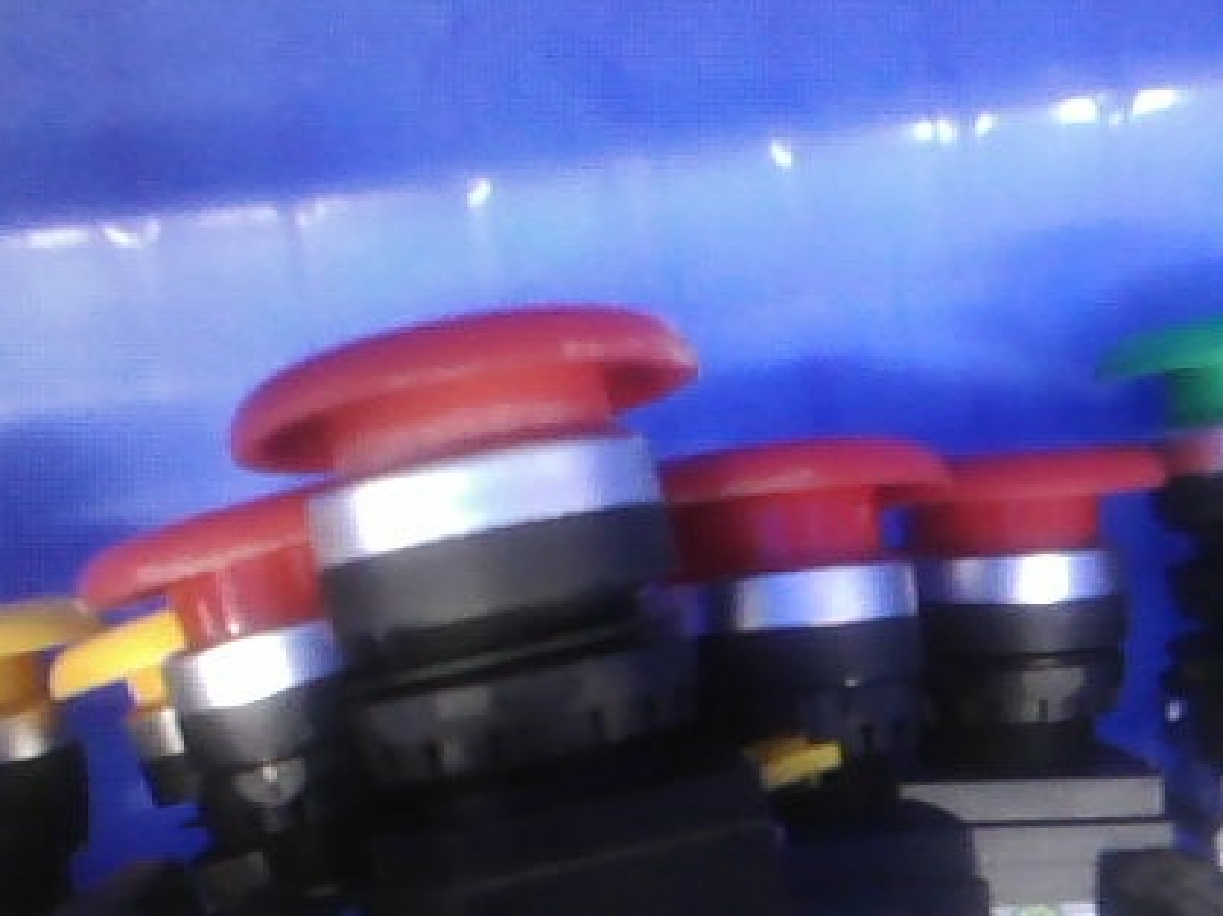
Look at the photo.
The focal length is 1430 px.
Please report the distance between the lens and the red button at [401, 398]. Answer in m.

0.107 m.

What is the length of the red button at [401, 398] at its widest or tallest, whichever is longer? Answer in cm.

3.6 cm.

